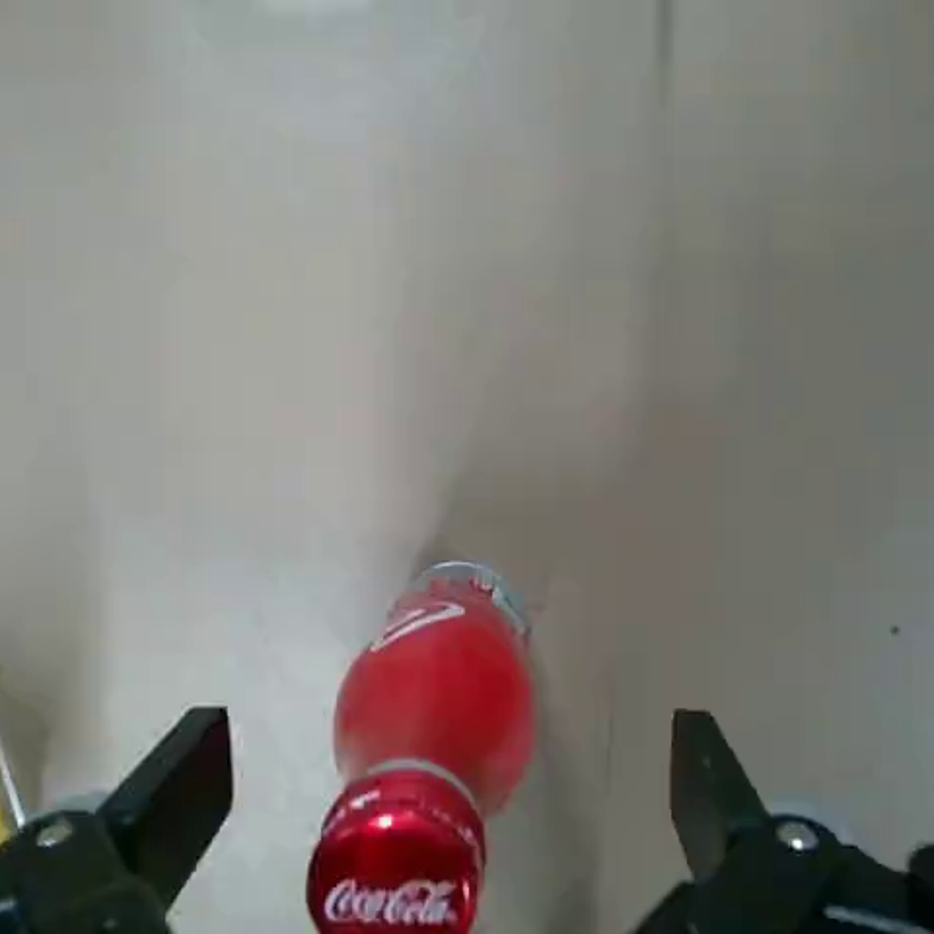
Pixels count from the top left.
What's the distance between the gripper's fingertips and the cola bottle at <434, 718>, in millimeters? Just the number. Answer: 5
